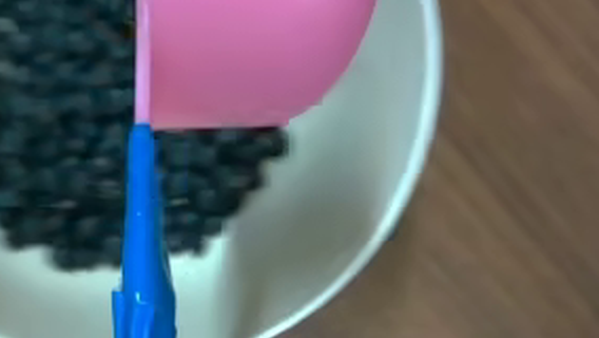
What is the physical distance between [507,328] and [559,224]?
5.2cm

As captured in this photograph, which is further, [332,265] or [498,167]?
[498,167]

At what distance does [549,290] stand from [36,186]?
0.759ft

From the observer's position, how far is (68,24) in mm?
219

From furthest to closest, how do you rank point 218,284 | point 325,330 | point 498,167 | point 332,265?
point 498,167
point 325,330
point 218,284
point 332,265

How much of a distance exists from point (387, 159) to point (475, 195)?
0.413ft

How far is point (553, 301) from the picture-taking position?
0.331 m

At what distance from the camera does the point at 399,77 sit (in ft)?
0.683

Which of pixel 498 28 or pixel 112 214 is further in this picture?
pixel 498 28

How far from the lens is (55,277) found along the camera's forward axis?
211mm

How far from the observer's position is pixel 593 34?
13.44 inches

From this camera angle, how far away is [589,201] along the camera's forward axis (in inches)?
13.30

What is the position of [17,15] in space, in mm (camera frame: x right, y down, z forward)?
(-93, -51, 216)

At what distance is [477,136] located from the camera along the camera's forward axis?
322mm

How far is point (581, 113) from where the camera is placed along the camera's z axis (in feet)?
1.109

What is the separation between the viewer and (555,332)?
0.330m

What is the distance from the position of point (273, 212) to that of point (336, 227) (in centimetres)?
3.3

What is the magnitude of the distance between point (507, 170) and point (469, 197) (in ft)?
0.070

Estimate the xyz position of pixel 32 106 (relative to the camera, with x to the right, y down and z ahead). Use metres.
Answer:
(-0.086, -0.021, 0.212)

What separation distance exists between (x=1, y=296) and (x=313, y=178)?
0.352 feet

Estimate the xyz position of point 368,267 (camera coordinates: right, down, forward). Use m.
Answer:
(0.028, 0.042, 0.303)

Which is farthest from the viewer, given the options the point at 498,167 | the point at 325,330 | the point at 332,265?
the point at 498,167

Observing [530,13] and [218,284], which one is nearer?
[218,284]
